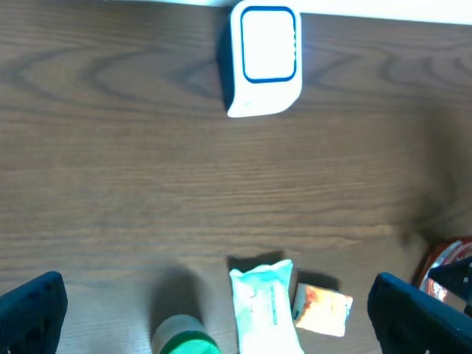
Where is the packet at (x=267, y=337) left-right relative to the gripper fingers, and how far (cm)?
From here, 6.5 cm to the right.

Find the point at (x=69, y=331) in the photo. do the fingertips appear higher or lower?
In the photo, the fingertips appear higher than the point at (x=69, y=331).

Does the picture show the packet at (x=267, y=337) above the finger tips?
No.

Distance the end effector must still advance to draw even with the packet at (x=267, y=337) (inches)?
Still 7.4 in.

